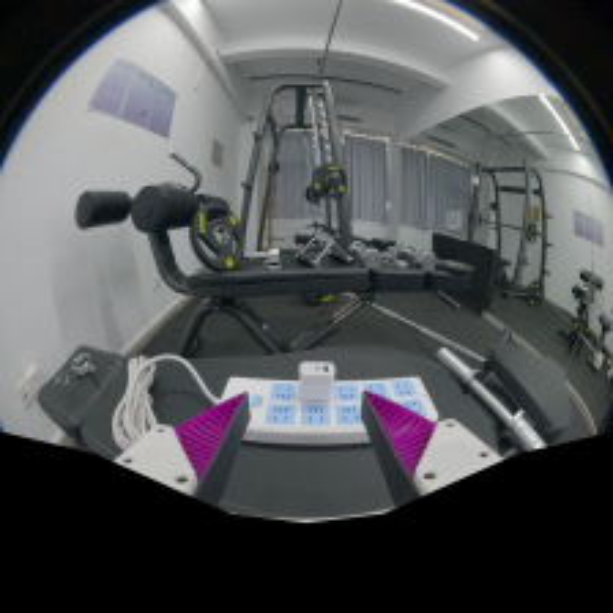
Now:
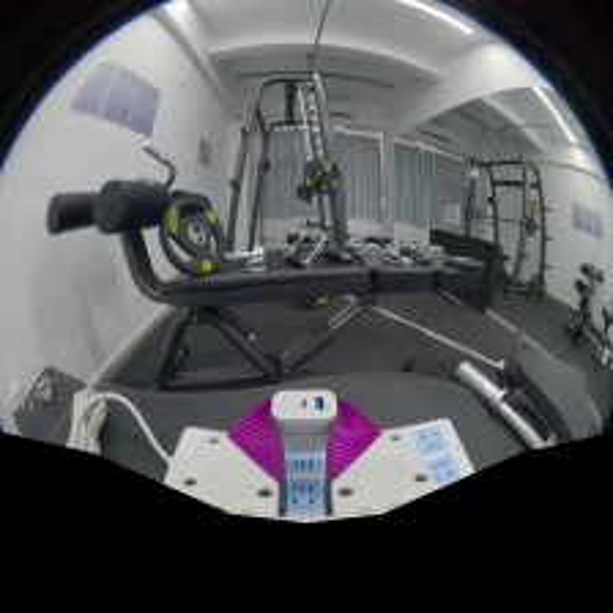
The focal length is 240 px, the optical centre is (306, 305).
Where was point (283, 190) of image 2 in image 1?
[291, 191]
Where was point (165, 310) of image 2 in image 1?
[179, 303]
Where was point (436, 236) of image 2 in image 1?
[438, 241]
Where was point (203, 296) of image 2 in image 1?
[227, 289]
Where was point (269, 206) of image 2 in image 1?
[278, 207]
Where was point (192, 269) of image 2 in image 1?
[217, 265]
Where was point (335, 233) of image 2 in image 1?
[340, 236]
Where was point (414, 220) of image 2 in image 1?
[419, 223]
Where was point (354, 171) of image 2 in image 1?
[361, 174]
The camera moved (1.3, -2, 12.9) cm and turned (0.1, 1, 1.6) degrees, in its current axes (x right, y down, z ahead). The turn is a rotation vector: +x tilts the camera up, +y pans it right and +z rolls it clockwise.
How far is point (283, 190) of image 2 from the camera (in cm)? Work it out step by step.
Same point in image 1: (291, 191)
Lens distortion: too large to triangulate
Estimated depth ≈ 408.3 cm
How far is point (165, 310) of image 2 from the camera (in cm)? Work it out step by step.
Same point in image 1: (179, 303)
Lens distortion: too large to triangulate
Estimated depth ≈ 172.8 cm
